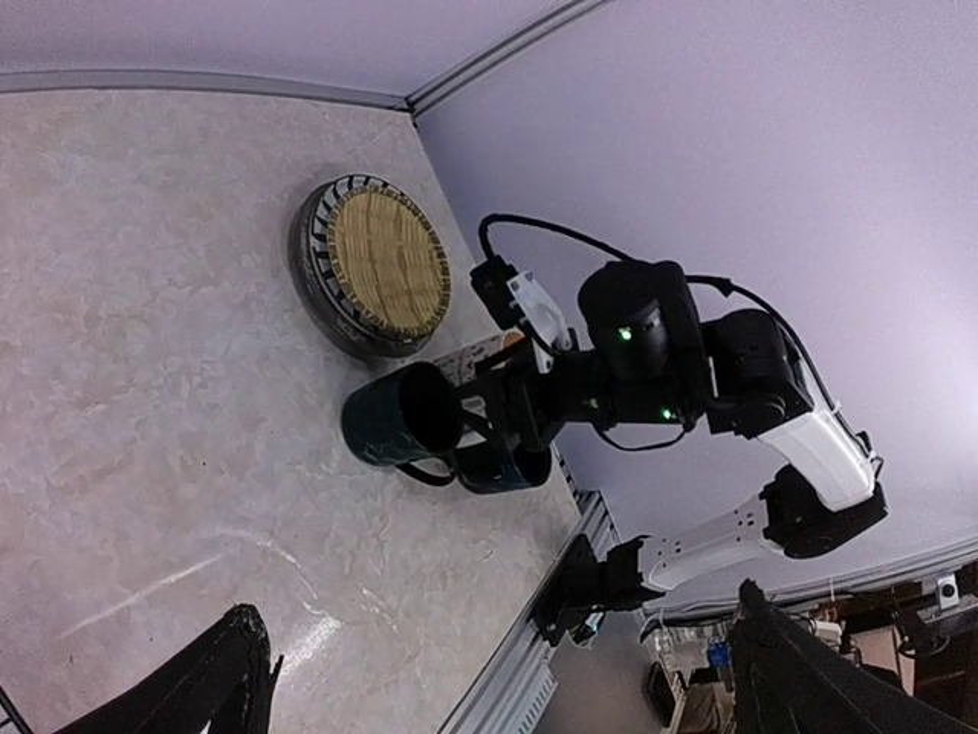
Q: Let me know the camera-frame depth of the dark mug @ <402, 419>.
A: 0.459 metres
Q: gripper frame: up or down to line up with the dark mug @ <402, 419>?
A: down
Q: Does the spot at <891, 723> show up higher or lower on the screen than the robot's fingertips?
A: lower
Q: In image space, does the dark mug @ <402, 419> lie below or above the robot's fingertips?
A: above
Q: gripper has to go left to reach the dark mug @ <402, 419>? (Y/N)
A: Y
